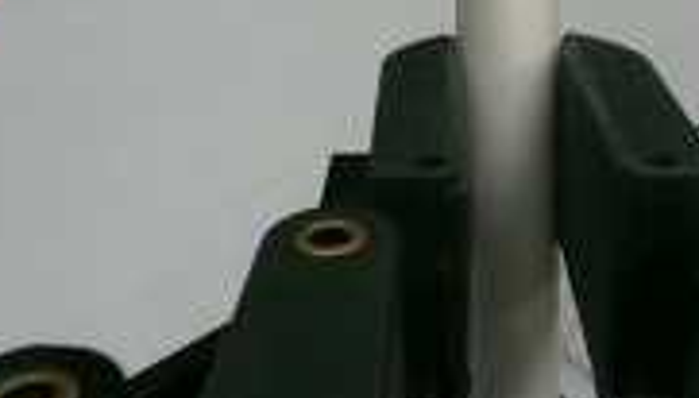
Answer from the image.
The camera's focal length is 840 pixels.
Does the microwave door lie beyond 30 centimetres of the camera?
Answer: I can't find the microwave door in this picture.
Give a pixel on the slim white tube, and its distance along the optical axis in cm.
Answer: <507, 13>, 10.2 centimetres
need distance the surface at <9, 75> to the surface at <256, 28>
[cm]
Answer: About 11.0 centimetres.
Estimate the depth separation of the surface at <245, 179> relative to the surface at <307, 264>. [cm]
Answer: About 26.6 centimetres.
